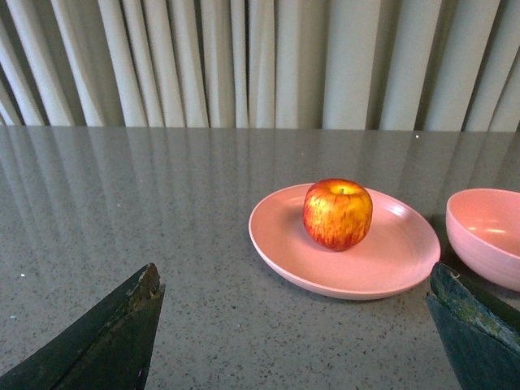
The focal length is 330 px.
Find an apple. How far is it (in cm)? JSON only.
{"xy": [338, 206], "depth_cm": 31.0}
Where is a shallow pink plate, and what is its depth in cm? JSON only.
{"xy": [396, 256], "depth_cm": 33.3}
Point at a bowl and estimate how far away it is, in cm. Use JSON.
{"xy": [483, 215], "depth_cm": 36.0}
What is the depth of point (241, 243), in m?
0.356
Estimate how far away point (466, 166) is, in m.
0.556
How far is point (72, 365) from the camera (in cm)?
6.1
